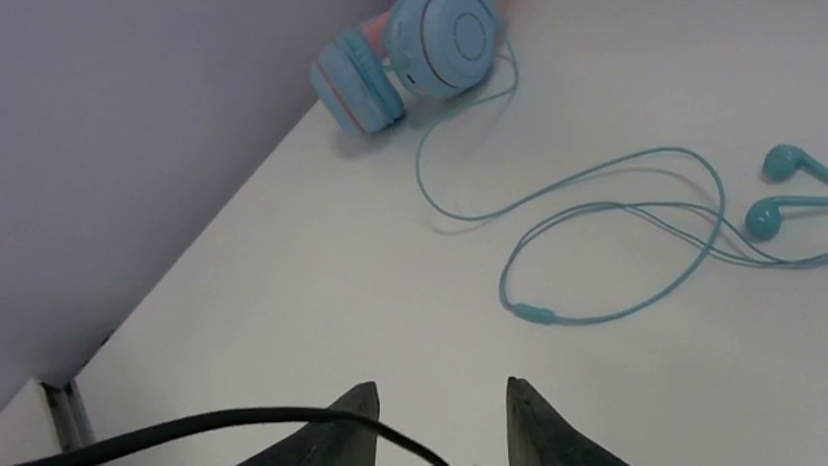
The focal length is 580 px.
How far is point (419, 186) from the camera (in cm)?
43.0
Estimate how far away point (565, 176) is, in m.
0.359
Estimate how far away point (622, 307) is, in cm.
29.1
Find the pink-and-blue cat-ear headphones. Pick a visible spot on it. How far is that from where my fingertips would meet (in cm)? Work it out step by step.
Where the fingertips would meet: pixel (440, 396), depth ~ 14.9 cm
Pink-and-blue cat-ear headphones: pixel (437, 35), depth ~ 40.6 cm
Forward = object depth - fingertip depth = 40.6 - 14.9 = 25.7 cm
Right of the fingertips ~ -1.2 cm
Down from the fingertips ~ -22.1 cm
Distance = sqrt(forward**2 + right**2 + down**2) = sqrt(25.7**2 + (-1.2)**2 + (-22.1)**2) = 33.9 cm
